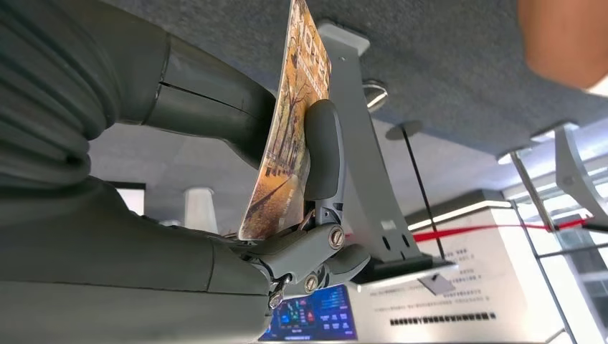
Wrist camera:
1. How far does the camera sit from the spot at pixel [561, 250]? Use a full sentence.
In camera coordinates, the spot at pixel [561, 250] has a depth of 15.4 ft.
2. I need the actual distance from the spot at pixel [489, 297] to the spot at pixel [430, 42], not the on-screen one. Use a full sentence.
The direct distance between the spot at pixel [489, 297] and the spot at pixel [430, 42] works out to 14.1 ft.
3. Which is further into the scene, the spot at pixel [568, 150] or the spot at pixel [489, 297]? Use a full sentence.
Between the spot at pixel [568, 150] and the spot at pixel [489, 297], the more distant from the lens is the spot at pixel [489, 297].
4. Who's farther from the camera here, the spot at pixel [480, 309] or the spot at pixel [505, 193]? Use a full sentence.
For the spot at pixel [480, 309] versus the spot at pixel [505, 193], the deeper object is the spot at pixel [505, 193].
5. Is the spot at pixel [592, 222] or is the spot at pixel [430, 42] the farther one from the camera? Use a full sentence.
Measured from the camera, the farther of the spot at pixel [592, 222] and the spot at pixel [430, 42] is the spot at pixel [592, 222].
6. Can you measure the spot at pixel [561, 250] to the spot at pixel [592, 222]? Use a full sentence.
The spot at pixel [561, 250] and the spot at pixel [592, 222] are 8.0 ft apart.
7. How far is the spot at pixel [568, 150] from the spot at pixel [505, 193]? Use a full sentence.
The 3D distance between the spot at pixel [568, 150] and the spot at pixel [505, 193] comes to 8.3 ft.
